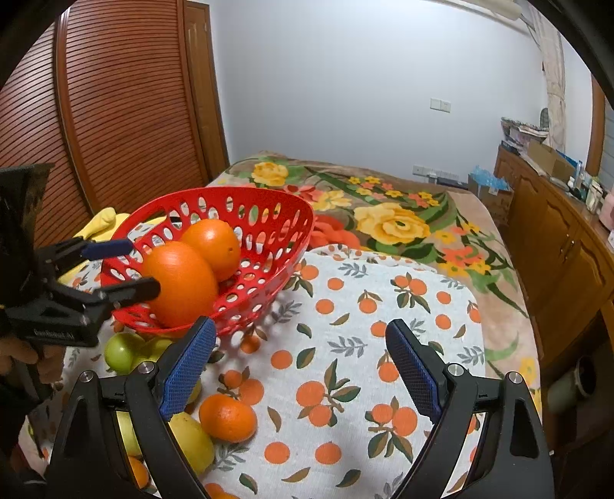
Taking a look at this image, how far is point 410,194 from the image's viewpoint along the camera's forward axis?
1.041m

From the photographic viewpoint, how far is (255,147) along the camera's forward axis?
7.134 feet

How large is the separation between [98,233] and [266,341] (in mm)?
758

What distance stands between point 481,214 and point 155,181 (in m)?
1.587

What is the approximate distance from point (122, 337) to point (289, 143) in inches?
85.62

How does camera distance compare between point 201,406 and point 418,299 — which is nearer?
point 201,406

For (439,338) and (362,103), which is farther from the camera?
(362,103)

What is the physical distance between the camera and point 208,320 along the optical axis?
0.105 m

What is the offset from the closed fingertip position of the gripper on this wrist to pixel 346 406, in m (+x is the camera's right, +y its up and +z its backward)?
(0.038, -0.094, -0.041)

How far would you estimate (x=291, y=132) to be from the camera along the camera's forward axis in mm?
1954

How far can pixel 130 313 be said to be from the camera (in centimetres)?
17.5

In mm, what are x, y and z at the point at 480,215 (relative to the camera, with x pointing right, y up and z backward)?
(871, 192, -888)

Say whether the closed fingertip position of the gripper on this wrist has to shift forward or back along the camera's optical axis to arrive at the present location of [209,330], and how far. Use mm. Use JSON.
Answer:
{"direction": "back", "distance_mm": 25}

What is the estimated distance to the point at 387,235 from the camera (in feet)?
2.614

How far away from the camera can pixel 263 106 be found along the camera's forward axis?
1847 mm

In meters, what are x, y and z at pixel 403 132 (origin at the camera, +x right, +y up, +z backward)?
(0.841, 1.003, -1.622)

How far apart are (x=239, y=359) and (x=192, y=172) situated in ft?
4.037

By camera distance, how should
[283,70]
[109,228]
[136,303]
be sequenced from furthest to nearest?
[283,70], [109,228], [136,303]

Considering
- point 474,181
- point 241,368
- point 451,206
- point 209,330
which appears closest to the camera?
point 209,330

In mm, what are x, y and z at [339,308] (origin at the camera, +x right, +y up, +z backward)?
(43, -59, -255)

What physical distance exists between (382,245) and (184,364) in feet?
2.475

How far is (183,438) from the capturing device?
0.110 metres

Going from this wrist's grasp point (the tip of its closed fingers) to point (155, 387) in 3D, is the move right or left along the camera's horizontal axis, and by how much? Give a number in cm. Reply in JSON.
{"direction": "left", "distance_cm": 5.1}

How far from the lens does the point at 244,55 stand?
59.93 inches

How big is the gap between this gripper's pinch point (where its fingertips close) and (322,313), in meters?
0.127

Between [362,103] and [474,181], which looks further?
[362,103]

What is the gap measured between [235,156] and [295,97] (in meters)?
0.934
